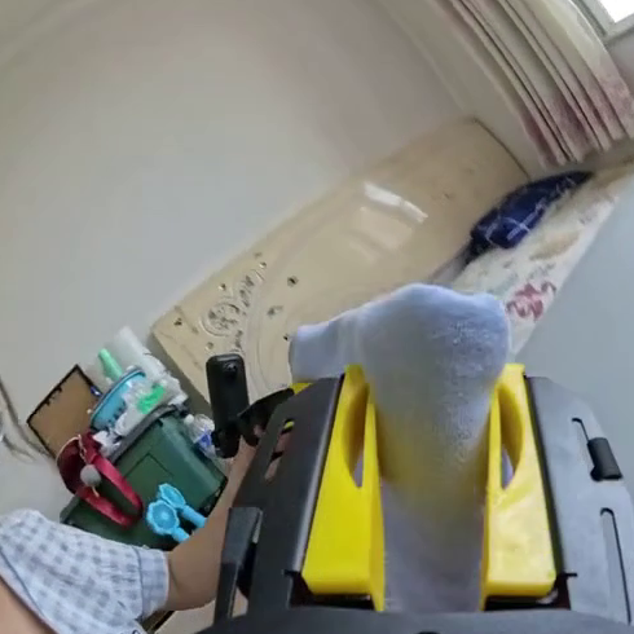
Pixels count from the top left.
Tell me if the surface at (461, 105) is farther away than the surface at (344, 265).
yes
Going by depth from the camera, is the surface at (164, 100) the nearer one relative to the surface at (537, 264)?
no
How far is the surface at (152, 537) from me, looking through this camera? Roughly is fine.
4 feet
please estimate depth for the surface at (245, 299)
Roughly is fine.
6 feet
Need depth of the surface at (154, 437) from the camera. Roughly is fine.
4 feet
